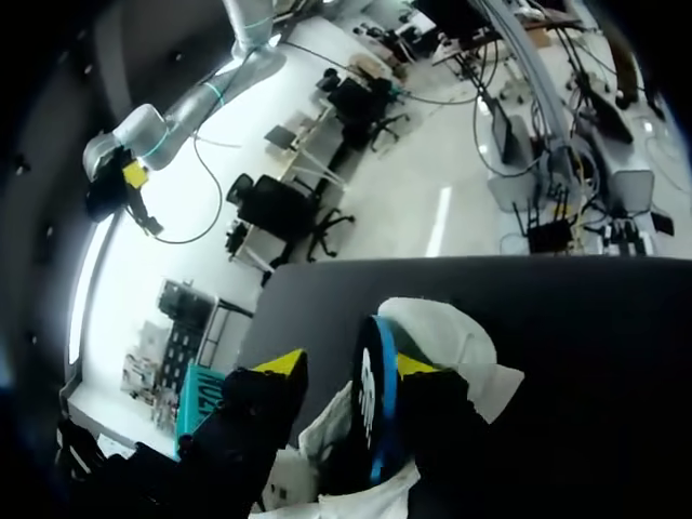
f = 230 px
the surface at (x=504, y=304) distance to camera - 0.16 m
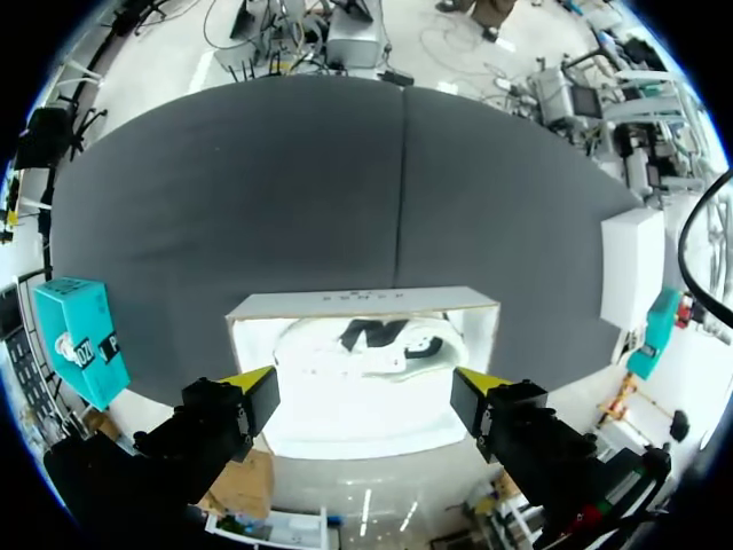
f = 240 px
the surface at (x=505, y=236) distance to camera - 0.40 m
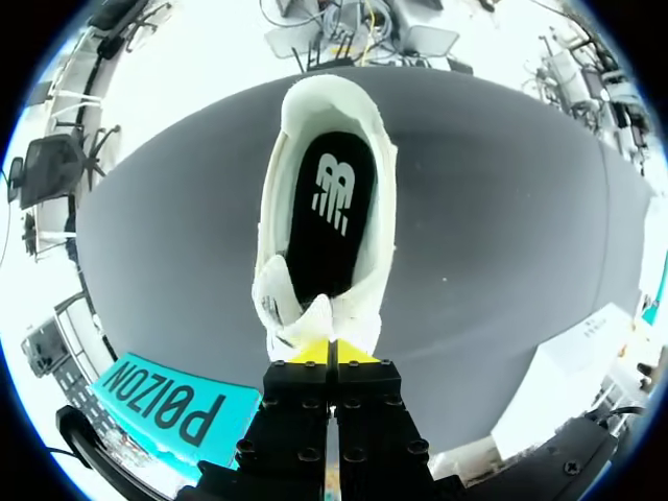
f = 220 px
the dark insole @ (x=332, y=223) distance to camera - 0.17 m
